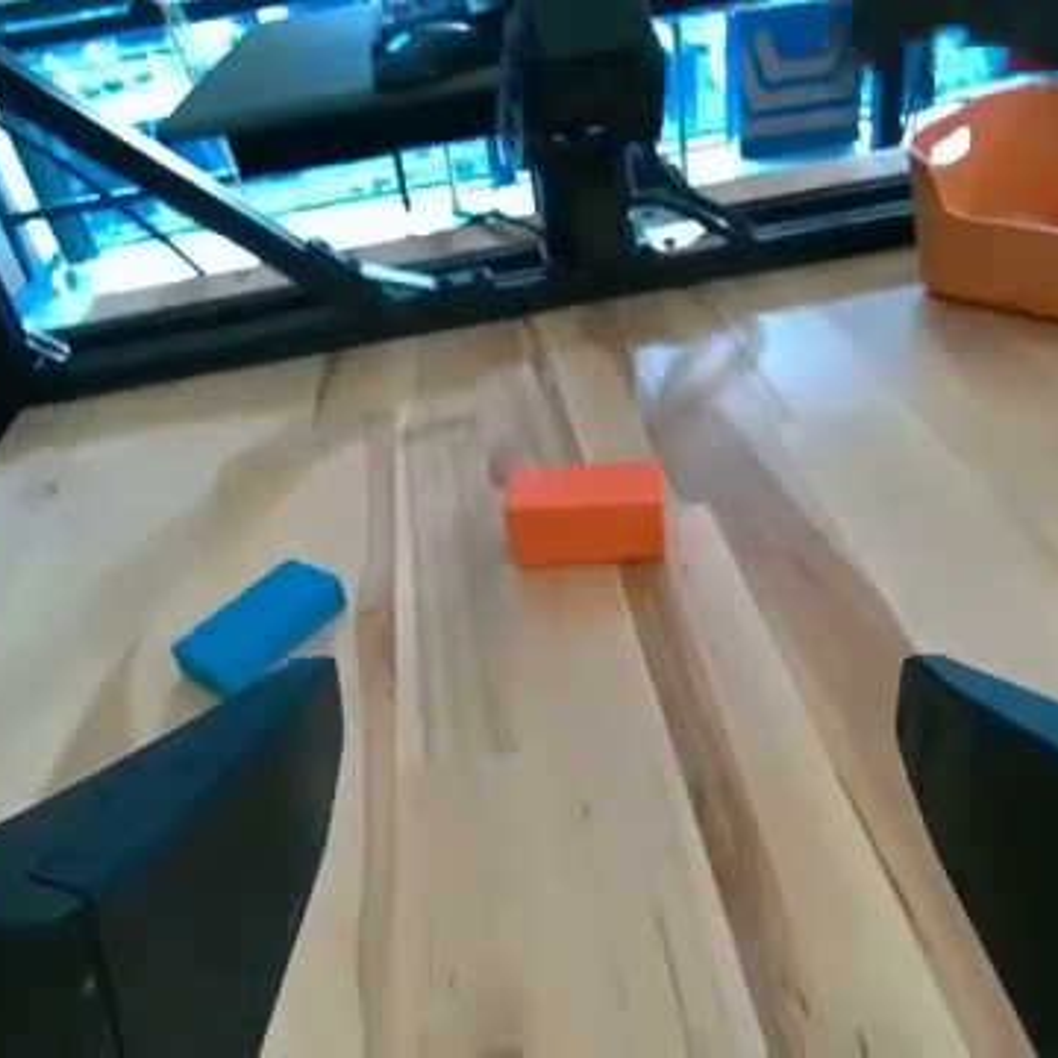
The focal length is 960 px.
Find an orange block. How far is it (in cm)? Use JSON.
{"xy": [586, 512], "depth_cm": 36.2}
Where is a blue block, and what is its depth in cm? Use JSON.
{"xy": [251, 633], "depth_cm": 35.0}
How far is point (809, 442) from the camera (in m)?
0.42
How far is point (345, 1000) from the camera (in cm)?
24.4
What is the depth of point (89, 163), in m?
0.50
